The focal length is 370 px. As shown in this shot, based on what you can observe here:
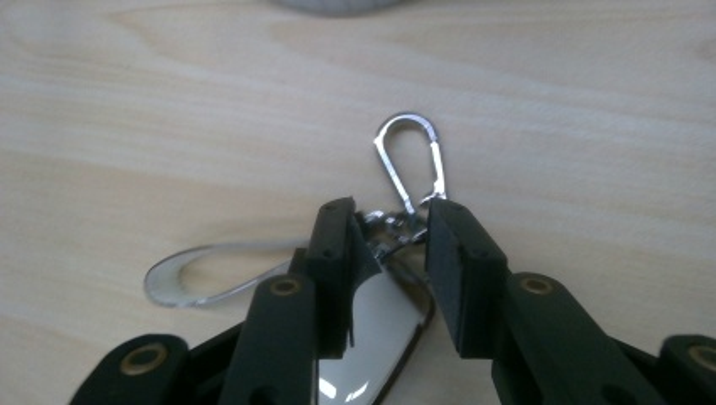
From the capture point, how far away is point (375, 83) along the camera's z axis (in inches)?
5.49

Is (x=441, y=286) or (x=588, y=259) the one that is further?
(x=588, y=259)

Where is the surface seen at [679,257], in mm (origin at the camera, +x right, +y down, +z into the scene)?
(100, 17, 113)

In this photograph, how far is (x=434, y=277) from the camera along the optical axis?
91 millimetres

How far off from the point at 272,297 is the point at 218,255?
4.11 inches

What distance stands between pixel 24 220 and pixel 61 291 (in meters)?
0.045

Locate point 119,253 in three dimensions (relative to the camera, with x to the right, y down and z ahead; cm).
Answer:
(-11.5, 2.5, 17.6)

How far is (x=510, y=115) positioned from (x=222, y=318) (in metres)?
0.142

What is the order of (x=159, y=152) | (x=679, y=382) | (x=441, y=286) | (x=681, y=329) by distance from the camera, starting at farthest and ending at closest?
1. (x=159, y=152)
2. (x=681, y=329)
3. (x=441, y=286)
4. (x=679, y=382)

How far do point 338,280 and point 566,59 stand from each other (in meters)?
0.108

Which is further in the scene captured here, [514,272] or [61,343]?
[61,343]

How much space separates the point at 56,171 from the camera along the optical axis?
0.187 metres

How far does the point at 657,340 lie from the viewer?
0.115 metres

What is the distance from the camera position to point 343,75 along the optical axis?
0.469ft

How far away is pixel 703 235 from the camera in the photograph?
0.111 m

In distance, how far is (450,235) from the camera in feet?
0.271

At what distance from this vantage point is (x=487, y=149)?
0.129 meters

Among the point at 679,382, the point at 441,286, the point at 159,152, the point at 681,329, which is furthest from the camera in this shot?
the point at 159,152

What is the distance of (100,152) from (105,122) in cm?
1.5

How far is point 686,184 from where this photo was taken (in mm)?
112

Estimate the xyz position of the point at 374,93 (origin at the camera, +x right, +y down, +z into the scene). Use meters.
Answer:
(0.006, -0.041, 0.140)

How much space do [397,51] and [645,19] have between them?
0.079 m

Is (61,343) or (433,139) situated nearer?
(433,139)
